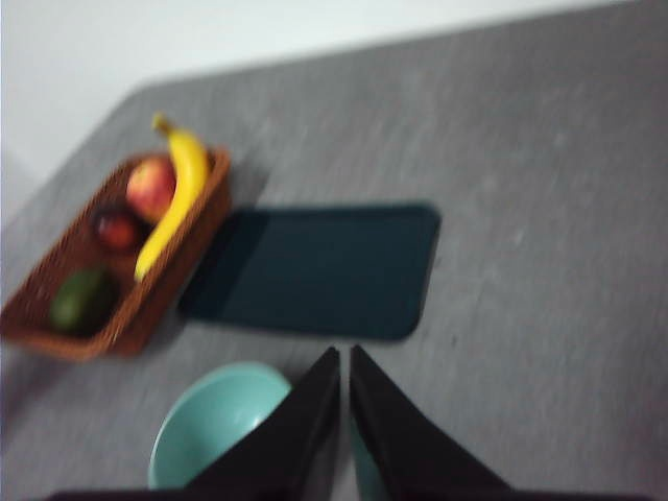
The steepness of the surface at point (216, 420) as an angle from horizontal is 61°.
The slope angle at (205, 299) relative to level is 2°.
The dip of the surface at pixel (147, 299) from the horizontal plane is 63°.
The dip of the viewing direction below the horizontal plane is 46°.
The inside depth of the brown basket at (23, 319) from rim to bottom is 5.7 cm.
